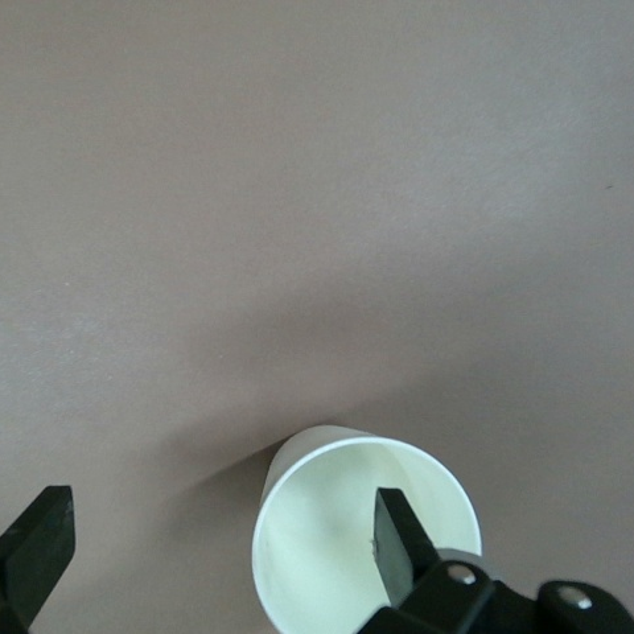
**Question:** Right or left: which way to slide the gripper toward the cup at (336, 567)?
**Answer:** right

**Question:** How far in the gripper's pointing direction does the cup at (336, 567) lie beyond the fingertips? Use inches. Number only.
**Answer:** 2.7

